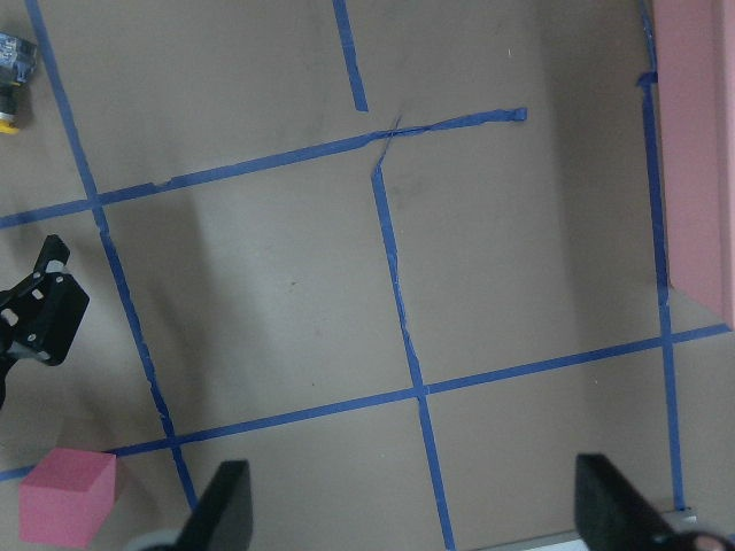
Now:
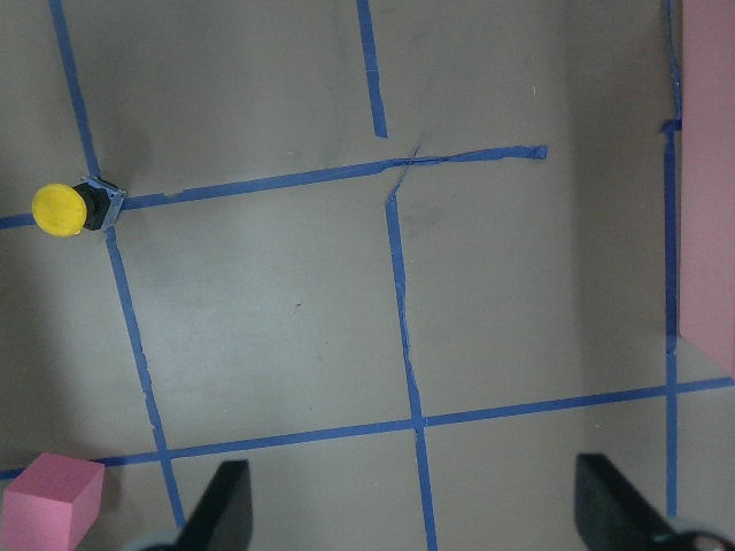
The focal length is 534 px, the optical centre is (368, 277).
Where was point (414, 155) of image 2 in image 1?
[395, 126]
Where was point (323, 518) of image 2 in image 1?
[334, 492]
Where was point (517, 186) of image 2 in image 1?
[499, 150]
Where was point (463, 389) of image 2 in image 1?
[461, 355]
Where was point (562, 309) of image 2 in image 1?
[553, 268]
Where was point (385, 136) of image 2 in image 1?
[365, 109]
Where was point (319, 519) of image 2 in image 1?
[330, 493]
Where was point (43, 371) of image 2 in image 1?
[48, 367]
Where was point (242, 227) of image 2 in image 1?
[232, 210]
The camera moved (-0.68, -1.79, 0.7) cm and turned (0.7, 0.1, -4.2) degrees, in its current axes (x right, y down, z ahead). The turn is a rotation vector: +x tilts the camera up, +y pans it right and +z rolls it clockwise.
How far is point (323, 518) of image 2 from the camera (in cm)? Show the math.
In image 1: (334, 492)
Lens distortion: small
Without the rotation = (334, 492) rotated by (-0.7, -0.1, 4.2) degrees = (317, 497)
Parallax in y = 497 − 518 = -21 px
Pixels from centre = 497 − 277 = 220 px
Depth = (focal length × move down − pixels from centre × move ahead) / parallax = (534 × (-1.79) − 220 × 0.7) / (-21) = (-955.86 − 154) / (-21) = -1109.86 / (-21) = 52.9 cm
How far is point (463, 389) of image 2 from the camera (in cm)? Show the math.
In image 1: (461, 355)
Lens distortion: small
Without the rotation = (461, 355) rotated by (-0.7, -0.1, 4.2) degrees = (454, 368)
Parallax in y = 368 − 389 = -21 px
Pixels from centre = 368 − 277 = 91 px
Depth = (focal length × move down − pixels from centre × move ahead) / parallax = (534 × (-1.79) − 91 × 0.7) / (-21) = (-955.86 − 63.7) / (-21) = -1019.56 / (-21) = 48.6 cm
